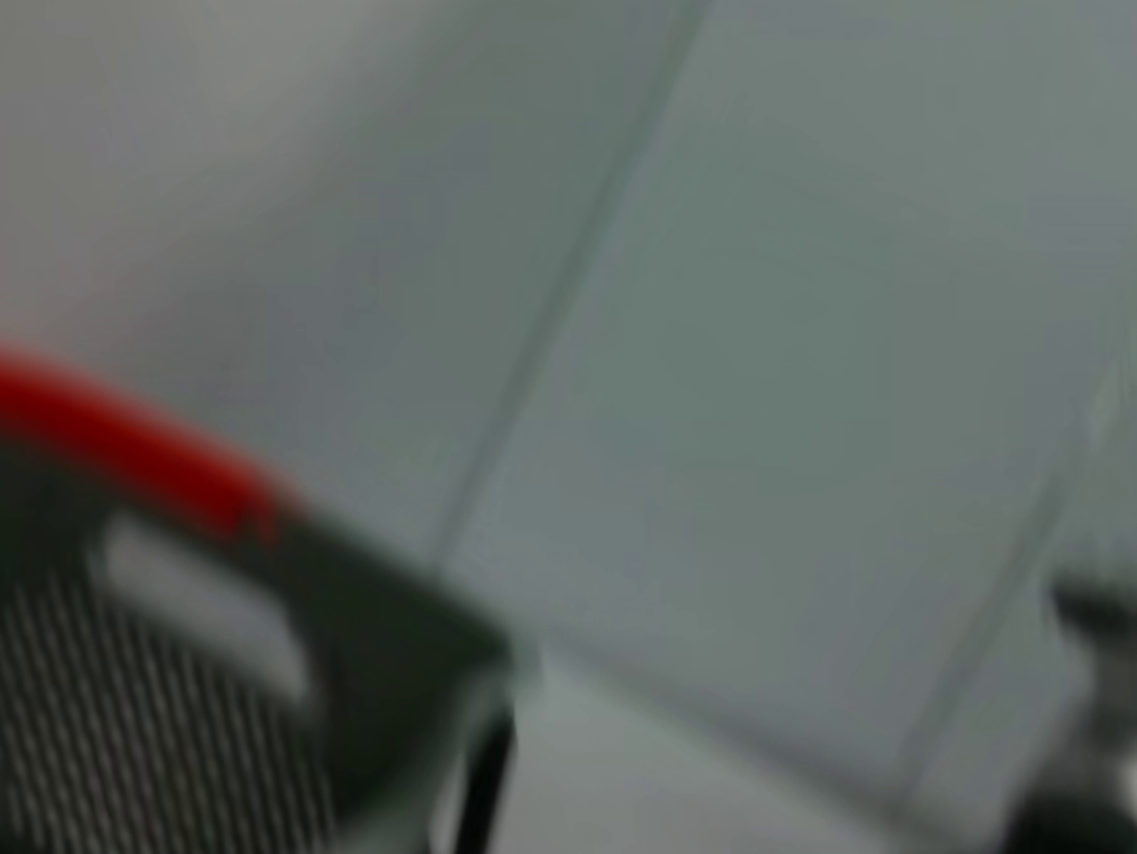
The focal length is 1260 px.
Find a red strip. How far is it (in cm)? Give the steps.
Pixel: (26, 400)
Opposite edges: (102, 471), (132, 407)
Apparent size = sqrt((132 - 102)^2 + (471 - 407)^2) = 71 px
Physical size: about 2.4 cm
Depth = focal length * physical size / apparent size = 1260 * 2.4 / 71 = 42.6 cm
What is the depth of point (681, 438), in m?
0.93
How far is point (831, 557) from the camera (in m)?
0.91
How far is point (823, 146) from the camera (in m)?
0.89
